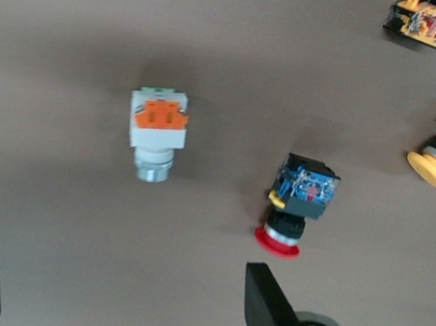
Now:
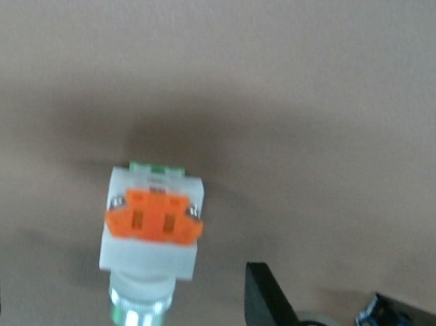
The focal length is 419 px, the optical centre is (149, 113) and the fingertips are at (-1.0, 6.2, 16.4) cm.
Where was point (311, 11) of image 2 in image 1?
out of view
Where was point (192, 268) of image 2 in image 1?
[183, 142]
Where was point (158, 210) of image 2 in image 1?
[163, 111]
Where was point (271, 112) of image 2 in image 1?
[223, 51]
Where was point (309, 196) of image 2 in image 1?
[247, 99]
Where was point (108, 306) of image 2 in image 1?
[133, 171]
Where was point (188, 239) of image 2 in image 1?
[180, 126]
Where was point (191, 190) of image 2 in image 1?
[180, 99]
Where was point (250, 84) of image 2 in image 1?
[210, 35]
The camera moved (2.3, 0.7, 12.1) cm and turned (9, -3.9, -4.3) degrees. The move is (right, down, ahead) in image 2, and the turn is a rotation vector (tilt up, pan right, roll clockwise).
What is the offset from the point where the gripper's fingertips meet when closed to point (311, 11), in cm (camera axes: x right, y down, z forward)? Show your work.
Same point in image 1: out of view, so can't triangulate
Estimated depth: about 16.2 cm
Right of the camera = (x - centre x) * depth / focal length = (311 - 149) * 16.2 / 419 = 6.3 cm
Down from the camera = (y - centre y) * depth / focal length = (11 - 113) * 16.2 / 419 = -3.9 cm
From the fingertips = (right, down, depth) - fingertips = (6.3, -3.9, 16.2) - (-1.0, 6.2, 16.4) = (7.3, -10.1, -0.2) cm
Between the fingers? no
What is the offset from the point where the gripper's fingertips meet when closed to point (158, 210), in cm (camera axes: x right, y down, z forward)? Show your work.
Same point in image 1: (163, 111)
Lens distortion: small
With the camera's turn undone = (163, 111) rotated by (-9, 3.9, 4.3) degrees = (190, 180)
Shift in x = 190 - 158 = 32 px
Pixels from centre = 190 - 149 = 41 px
Depth = (focal length * move right - pixels from centre * move ahead) / shift = (419 * 2.3 - 41 * 12.1) / 32 = (963.7 - 496.1) / 32 = 467.6 / 32 = 14.6 cm
Right of the camera = (x - centre x) * depth / focal length = (158 - 149) * 14.6 / 419 = 0.3 cm
Down from the camera = (y - centre y) * depth / focal length = (210 - 113) * 14.6 / 419 = 3.4 cm
From the fingertips = (right, down, depth) - fingertips = (0.3, 3.4, 14.6) - (-1.0, 6.2, 16.4) = (1.3, -2.8, -1.8) cm
Between the fingers? no
